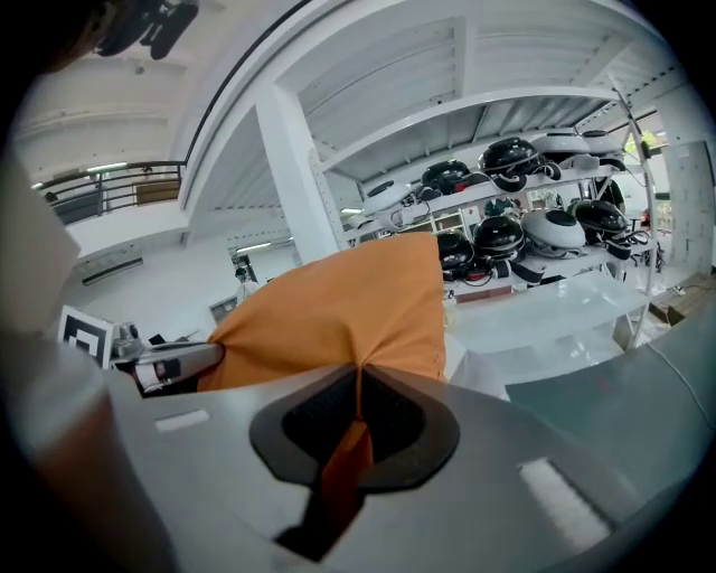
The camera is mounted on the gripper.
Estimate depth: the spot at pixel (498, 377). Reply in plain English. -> Looking through the camera, the spot at pixel (498, 377) is about 57.2 cm away.
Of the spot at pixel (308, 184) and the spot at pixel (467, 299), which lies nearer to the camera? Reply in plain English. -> Between the spot at pixel (308, 184) and the spot at pixel (467, 299), the lens is nearest to the spot at pixel (308, 184).
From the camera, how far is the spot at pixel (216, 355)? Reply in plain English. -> The z-distance from the camera to the spot at pixel (216, 355) is 14.6 cm.
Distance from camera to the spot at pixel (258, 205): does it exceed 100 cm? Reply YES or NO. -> YES
